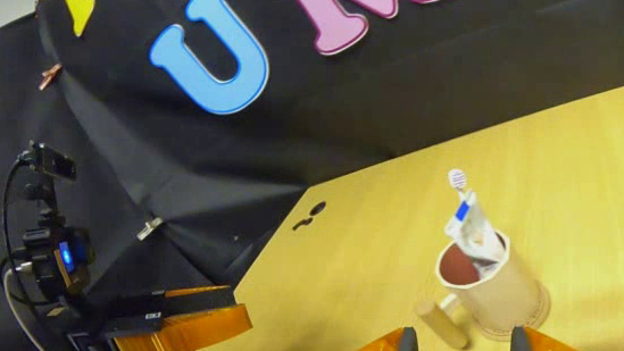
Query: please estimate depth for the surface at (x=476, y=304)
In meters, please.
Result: 0.288m
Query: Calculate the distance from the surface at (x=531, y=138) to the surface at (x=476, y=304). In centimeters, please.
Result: 42.4cm
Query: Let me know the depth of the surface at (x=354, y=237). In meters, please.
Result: 0.719m
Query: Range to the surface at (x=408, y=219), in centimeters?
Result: 63.1cm
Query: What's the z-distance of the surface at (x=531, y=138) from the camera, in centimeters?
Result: 55.9cm
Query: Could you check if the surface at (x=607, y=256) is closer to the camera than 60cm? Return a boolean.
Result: true
